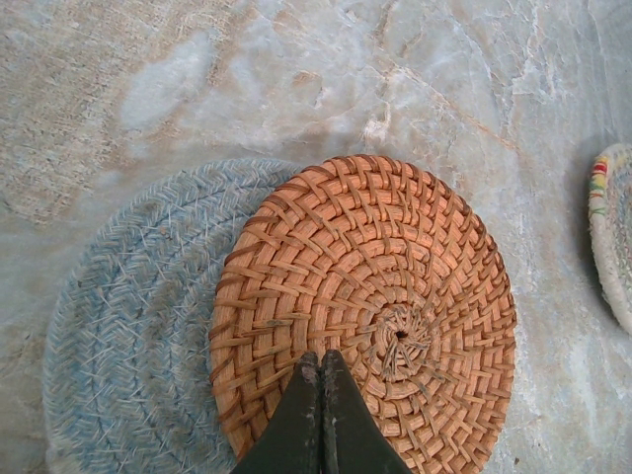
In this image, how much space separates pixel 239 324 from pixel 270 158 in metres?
0.050

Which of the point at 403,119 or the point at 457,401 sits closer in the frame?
the point at 457,401

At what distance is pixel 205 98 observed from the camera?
10.9 cm

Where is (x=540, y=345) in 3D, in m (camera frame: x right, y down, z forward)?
(0.096, 0.045, 0.163)

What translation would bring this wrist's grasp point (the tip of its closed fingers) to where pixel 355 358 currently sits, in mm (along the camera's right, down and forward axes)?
(10, 0, 9)

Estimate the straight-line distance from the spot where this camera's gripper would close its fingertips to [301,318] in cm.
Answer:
1.4

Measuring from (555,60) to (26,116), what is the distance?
0.236 m

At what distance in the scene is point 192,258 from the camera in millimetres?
98

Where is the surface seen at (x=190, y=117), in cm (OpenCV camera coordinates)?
(-3.4, -3.3, 10.6)

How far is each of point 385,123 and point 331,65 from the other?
0.028 metres

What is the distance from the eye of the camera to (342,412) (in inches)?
2.56

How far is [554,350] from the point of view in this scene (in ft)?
0.549

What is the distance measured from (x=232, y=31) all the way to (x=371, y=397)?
0.376 feet

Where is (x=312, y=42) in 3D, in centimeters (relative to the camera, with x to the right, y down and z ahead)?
(-0.1, -6.6, 12.9)

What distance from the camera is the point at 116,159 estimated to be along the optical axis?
9.6 cm

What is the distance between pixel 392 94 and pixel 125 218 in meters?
0.102

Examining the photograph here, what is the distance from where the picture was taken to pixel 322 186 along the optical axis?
0.107 metres

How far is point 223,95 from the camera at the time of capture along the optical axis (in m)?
0.112

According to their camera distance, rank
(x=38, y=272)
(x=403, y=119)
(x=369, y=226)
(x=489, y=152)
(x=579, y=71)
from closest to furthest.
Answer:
1. (x=38, y=272)
2. (x=369, y=226)
3. (x=403, y=119)
4. (x=489, y=152)
5. (x=579, y=71)

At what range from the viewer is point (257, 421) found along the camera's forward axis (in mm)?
91

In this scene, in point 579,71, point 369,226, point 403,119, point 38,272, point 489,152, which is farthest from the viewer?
point 579,71

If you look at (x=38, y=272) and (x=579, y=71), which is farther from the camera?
(x=579, y=71)

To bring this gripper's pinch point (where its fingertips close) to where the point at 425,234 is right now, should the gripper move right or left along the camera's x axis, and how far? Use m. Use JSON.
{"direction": "right", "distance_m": 0.033}

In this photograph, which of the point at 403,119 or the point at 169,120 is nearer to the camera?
the point at 169,120

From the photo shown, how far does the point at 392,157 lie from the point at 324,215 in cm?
4.8

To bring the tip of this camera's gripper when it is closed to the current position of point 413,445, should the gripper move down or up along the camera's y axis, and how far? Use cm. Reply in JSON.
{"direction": "down", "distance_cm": 2.7}

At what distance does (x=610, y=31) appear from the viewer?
24.0 cm
